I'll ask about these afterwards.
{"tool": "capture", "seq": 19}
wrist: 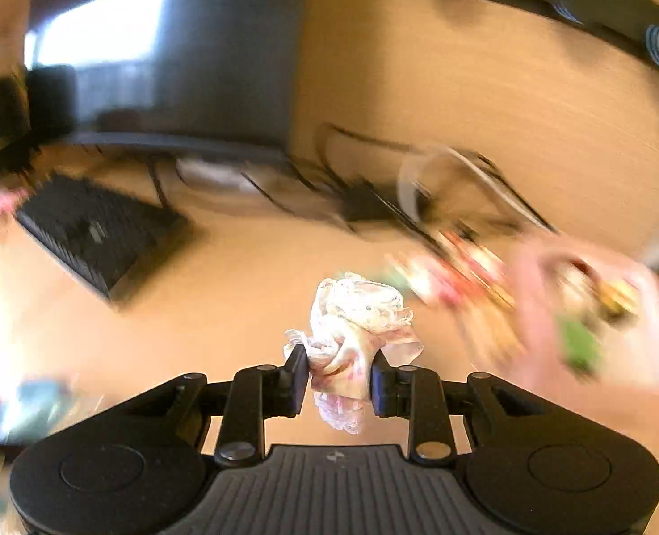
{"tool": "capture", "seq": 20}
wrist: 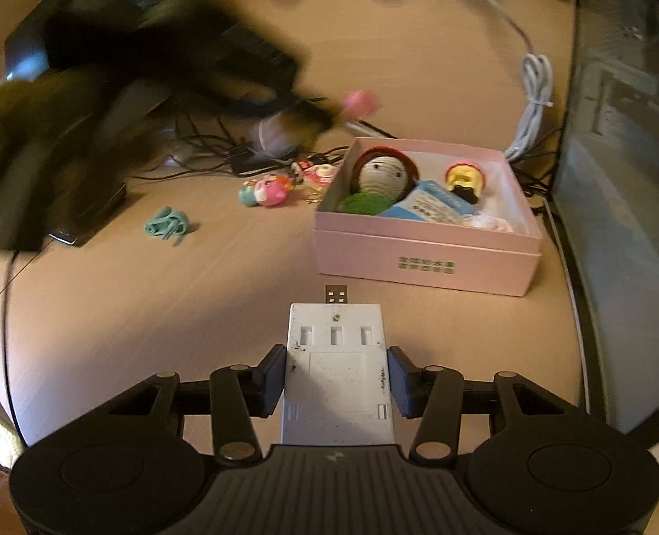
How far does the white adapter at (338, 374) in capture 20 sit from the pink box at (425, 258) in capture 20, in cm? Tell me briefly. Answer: approx 17.9 centimetres
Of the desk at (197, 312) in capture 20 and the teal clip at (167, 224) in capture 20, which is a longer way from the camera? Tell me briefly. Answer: That's the teal clip.
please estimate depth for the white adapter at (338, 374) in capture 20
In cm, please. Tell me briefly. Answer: It's about 12.5 centimetres away.
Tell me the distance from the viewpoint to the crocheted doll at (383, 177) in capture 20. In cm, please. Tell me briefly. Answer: I'd estimate 34.9 centimetres.
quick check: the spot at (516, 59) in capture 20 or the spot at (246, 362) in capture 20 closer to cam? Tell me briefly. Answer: The spot at (246, 362) in capture 20 is closer to the camera.
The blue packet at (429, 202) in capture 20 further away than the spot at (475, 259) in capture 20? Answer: yes
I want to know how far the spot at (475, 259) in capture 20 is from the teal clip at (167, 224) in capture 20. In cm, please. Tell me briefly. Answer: 36.4 centimetres or so.
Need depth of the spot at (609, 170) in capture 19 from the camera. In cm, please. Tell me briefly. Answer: The spot at (609, 170) in capture 19 sits about 28.7 centimetres away.
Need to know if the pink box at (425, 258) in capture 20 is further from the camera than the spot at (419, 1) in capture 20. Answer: no
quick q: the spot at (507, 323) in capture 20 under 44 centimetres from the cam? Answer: yes
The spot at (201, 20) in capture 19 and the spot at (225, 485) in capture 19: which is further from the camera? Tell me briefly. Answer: Looks like the spot at (201, 20) in capture 19.
